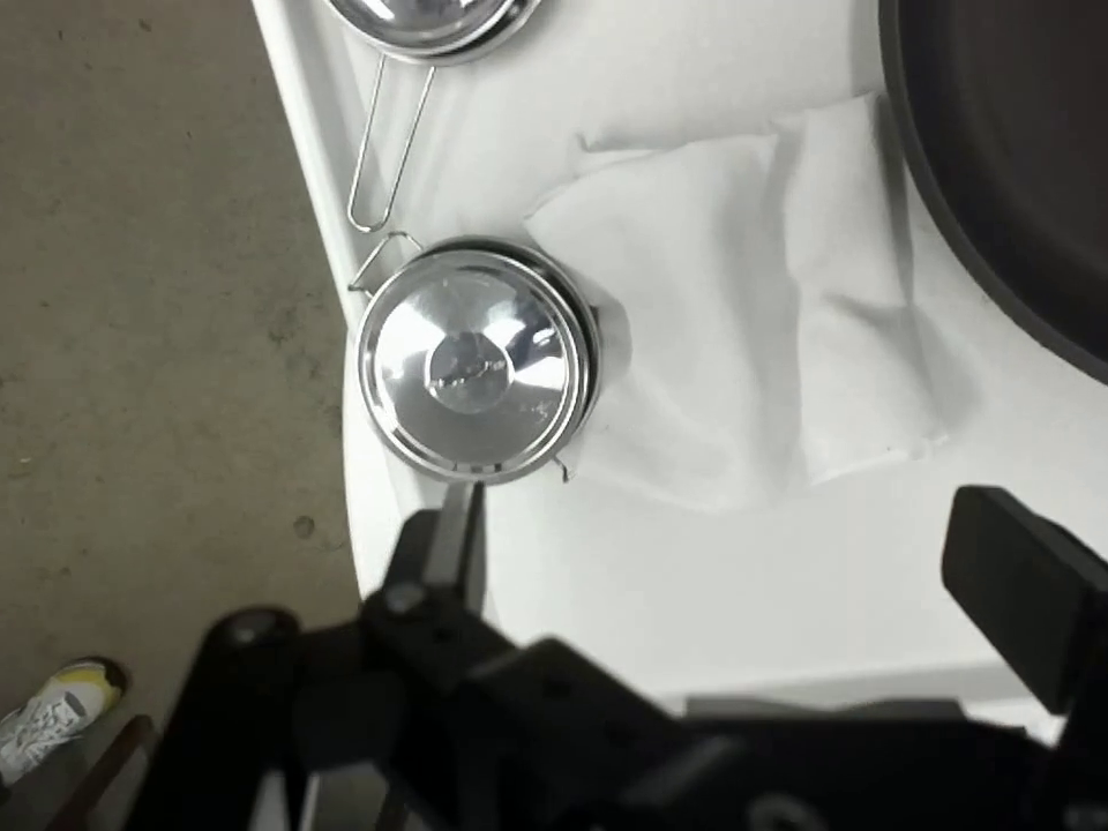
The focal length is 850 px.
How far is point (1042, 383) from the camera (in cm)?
35.6
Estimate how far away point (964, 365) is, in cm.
36.0
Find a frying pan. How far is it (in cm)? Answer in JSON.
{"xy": [1092, 113], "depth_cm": 32.0}
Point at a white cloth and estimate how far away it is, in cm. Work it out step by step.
Pixel: (723, 240)
Endpoints: (695, 142), (762, 503)
Span in the image = sqrt((762 - 695)**2 + (503 - 142)**2) = 367 px
Real span ~ 16.5 cm
Distance from the camera = focal length * real span / span in the image = 850 * 16.5 / 367 = 38.2 cm
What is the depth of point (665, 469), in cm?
40.1
